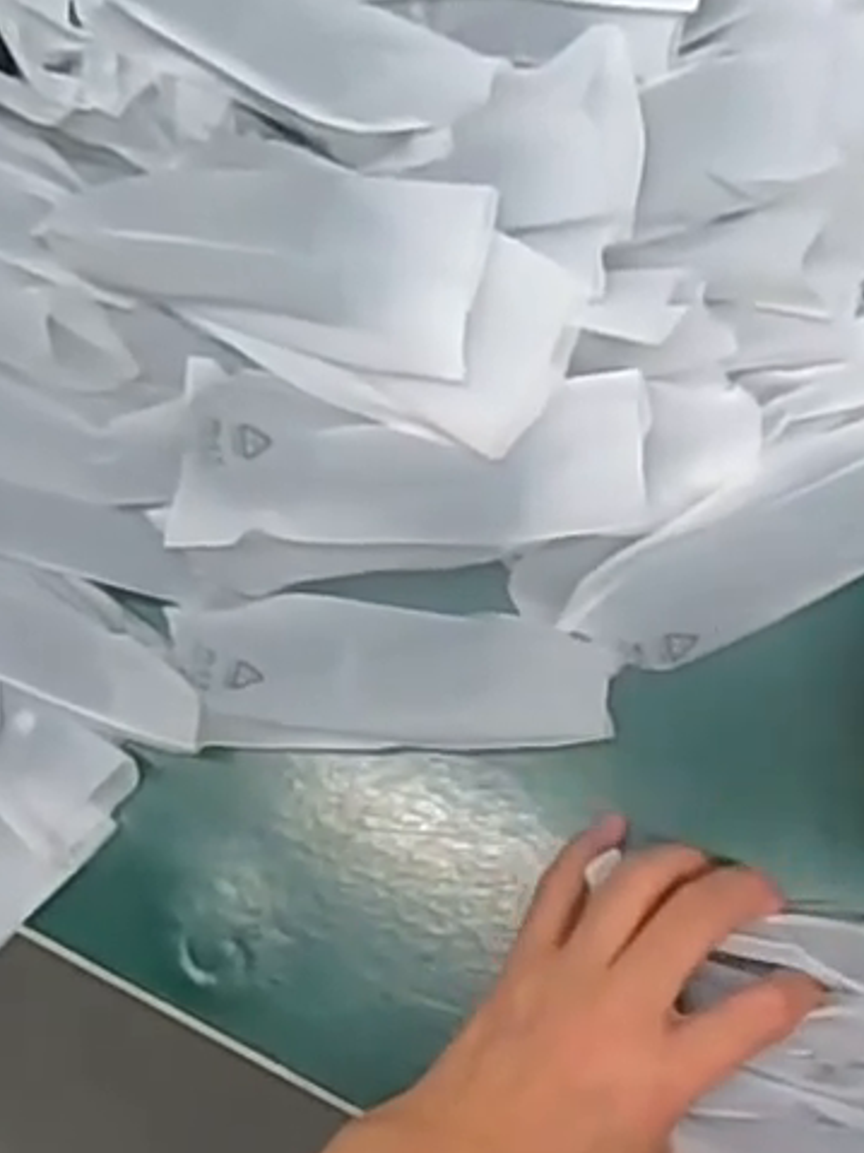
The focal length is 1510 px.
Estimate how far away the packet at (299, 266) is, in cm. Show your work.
Opposite edges: (52, 216), (479, 286)
Real size ≈ 13.5 cm
Size in pixels = √((479 - 52)² + (286 - 216)²) = 433 px
Depth = focal length · real size / size in pixels = 1510 · 13.5 / 433 = 47.1 cm
